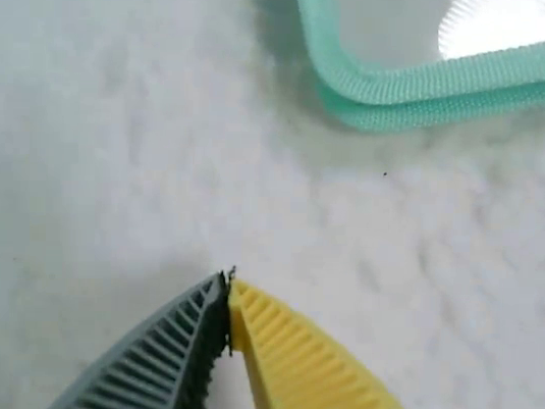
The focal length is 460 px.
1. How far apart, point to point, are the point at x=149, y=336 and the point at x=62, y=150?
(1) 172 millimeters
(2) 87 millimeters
(2)
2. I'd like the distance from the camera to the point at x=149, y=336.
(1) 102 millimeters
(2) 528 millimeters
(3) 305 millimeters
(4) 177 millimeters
(1)
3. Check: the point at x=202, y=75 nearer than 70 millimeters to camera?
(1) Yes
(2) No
(2)
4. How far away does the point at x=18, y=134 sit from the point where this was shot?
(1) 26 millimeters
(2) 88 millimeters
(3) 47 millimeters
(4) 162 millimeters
(4)
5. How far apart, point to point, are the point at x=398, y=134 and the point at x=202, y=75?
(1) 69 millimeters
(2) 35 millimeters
(1)
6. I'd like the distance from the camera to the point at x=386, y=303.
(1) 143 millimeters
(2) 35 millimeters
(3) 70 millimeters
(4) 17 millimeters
(1)
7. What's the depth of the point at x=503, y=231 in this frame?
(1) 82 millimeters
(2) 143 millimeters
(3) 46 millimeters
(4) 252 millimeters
(2)
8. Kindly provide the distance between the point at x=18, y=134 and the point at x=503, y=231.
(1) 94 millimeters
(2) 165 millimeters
(2)
